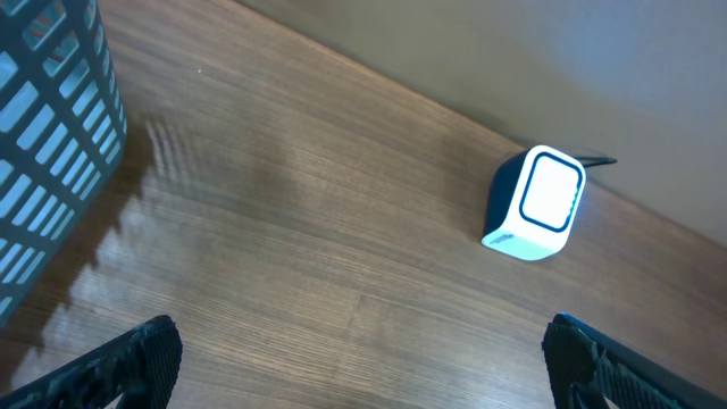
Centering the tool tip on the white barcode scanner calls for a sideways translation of 20.2 centimeters right.
